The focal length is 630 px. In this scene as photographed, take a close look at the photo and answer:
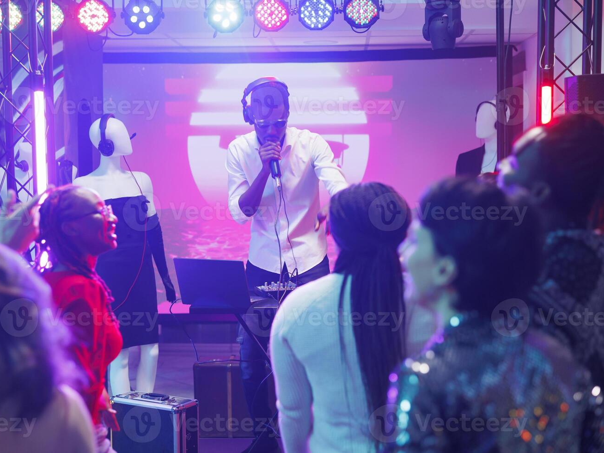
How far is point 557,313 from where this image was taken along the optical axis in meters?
1.11

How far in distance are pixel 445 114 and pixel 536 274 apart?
5768 mm

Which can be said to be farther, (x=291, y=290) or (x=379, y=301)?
(x=291, y=290)

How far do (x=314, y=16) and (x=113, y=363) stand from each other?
3.03m

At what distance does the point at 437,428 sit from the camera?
838 millimetres

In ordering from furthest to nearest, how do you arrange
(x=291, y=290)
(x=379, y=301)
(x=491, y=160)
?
1. (x=491, y=160)
2. (x=291, y=290)
3. (x=379, y=301)

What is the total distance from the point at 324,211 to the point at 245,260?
410 cm

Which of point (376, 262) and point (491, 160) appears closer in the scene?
point (376, 262)

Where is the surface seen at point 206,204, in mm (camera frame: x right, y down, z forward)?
(-988, -233, 6480)

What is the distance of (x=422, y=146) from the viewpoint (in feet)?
21.3

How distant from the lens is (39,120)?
11.4 feet

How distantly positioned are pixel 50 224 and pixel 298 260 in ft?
5.72

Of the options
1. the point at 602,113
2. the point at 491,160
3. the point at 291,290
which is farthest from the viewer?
the point at 491,160

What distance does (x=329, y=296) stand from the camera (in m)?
1.50

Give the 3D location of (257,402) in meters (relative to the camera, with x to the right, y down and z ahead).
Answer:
(-0.24, 0.95, 3.37)

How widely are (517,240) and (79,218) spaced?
1286mm

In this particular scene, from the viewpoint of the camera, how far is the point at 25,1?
453 centimetres

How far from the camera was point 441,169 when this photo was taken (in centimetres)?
651

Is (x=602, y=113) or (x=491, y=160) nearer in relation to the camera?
(x=602, y=113)

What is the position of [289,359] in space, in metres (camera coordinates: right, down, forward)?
(-0.03, 0.33, 1.54)

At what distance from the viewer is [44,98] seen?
138 inches

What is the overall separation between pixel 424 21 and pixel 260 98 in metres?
2.84

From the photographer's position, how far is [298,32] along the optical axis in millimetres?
5758
